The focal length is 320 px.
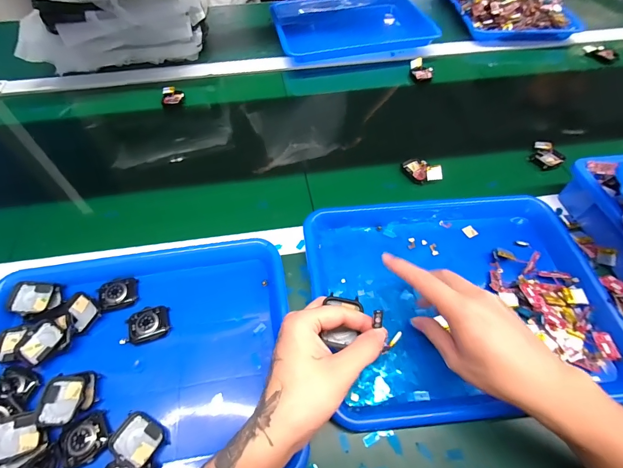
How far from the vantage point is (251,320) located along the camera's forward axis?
372 millimetres

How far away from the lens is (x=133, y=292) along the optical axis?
14.92 inches

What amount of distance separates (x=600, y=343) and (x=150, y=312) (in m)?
0.493

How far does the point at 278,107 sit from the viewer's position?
2.971 feet

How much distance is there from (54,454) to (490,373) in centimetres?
38.9

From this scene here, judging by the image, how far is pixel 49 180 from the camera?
731mm

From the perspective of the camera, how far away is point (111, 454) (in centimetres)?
29.0

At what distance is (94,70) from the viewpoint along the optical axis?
2.043 ft

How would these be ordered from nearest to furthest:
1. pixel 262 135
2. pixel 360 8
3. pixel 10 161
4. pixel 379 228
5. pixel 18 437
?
pixel 18 437
pixel 379 228
pixel 10 161
pixel 360 8
pixel 262 135

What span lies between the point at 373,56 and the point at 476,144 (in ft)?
2.983

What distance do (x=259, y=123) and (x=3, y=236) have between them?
0.645 metres

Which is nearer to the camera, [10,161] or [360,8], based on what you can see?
[10,161]

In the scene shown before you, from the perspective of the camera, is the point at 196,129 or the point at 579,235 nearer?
the point at 579,235

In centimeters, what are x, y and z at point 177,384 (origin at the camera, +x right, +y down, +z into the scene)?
(-14.0, 15.6, 33.1)

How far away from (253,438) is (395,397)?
16.9cm

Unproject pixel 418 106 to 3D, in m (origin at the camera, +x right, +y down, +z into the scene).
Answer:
(0.467, -0.566, 1.460)

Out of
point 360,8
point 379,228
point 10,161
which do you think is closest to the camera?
point 379,228

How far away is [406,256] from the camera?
42.8cm

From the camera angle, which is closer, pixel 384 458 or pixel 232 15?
pixel 384 458

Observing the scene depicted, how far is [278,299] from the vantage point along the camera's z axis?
0.369 metres

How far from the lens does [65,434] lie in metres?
0.292

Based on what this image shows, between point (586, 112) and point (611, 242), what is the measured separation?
0.983m

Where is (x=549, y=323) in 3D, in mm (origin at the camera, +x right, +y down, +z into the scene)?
(257, 97, 372)
